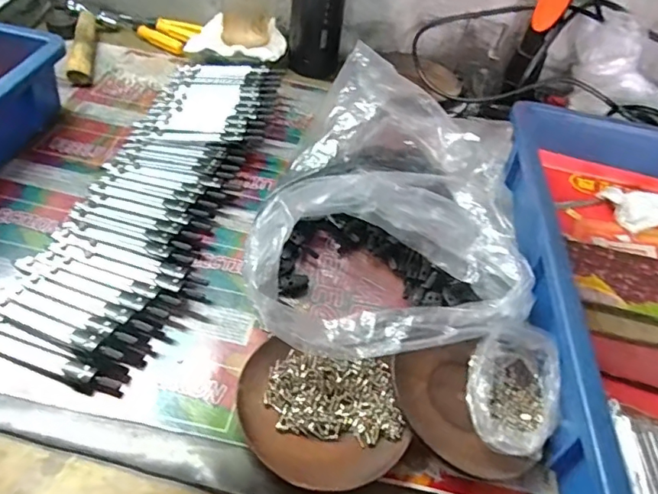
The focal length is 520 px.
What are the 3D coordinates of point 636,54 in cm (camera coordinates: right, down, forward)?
(35.5, -22.1, 59.9)

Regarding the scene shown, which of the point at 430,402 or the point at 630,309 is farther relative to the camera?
the point at 630,309

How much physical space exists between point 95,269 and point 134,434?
0.139 metres

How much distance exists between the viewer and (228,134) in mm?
510

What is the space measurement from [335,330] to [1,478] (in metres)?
0.216

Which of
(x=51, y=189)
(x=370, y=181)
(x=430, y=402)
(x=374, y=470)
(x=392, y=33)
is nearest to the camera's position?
(x=374, y=470)

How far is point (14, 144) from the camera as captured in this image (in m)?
0.479

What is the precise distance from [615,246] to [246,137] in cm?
37.5

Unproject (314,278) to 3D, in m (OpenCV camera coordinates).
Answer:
(-0.012, 0.027, 0.437)

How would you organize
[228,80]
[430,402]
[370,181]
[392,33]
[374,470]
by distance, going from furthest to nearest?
[392,33], [228,80], [370,181], [430,402], [374,470]

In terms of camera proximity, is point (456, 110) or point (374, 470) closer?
point (374, 470)

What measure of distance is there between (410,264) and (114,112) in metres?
0.359

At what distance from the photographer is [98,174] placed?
1.565ft

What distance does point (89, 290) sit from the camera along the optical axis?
38.2 cm

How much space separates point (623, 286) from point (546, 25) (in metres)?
0.316

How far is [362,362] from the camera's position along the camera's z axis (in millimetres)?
371

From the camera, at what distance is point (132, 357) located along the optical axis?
359mm

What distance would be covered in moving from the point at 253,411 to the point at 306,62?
0.466 meters

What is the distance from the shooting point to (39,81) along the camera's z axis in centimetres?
47.8

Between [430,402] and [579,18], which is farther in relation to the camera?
[579,18]

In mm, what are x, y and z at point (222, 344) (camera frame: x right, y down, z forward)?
(-79, 72, 382)

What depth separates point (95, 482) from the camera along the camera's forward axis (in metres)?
0.303

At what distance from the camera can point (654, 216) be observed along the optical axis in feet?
1.707
